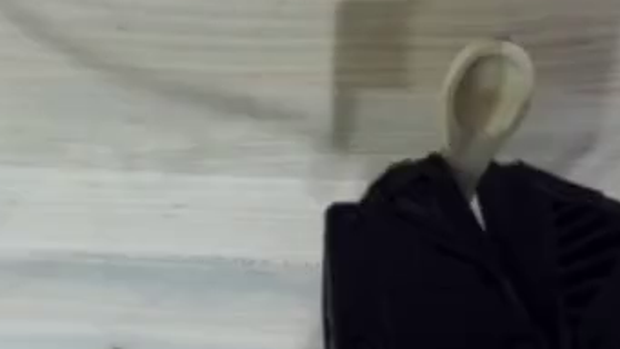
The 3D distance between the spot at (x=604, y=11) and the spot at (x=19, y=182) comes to 253 mm.
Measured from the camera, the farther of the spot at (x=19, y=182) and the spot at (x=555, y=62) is the spot at (x=19, y=182).
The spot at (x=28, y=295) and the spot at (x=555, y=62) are 267 mm apart.
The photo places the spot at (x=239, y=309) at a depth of 332 mm.
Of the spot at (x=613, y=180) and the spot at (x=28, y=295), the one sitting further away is the spot at (x=28, y=295).
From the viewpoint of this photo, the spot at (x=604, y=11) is 243 mm away.
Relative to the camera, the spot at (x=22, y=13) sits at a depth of 253 mm.
